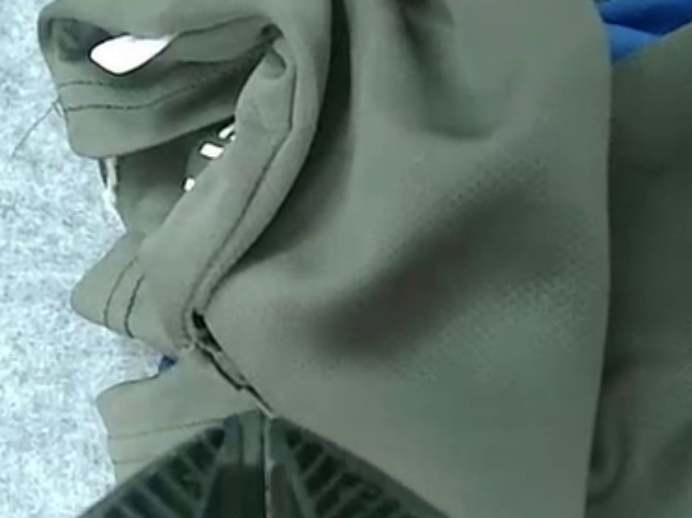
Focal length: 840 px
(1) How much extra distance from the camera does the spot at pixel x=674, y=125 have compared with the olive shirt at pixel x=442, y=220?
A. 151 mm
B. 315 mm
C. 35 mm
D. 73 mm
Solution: C. 35 mm
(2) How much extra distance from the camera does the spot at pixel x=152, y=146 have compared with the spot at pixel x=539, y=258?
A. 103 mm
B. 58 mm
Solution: B. 58 mm
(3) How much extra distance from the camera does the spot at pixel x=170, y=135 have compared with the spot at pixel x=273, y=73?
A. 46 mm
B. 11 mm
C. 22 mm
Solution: A. 46 mm
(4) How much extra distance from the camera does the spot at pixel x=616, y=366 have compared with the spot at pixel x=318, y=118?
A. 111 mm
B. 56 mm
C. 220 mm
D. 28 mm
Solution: D. 28 mm
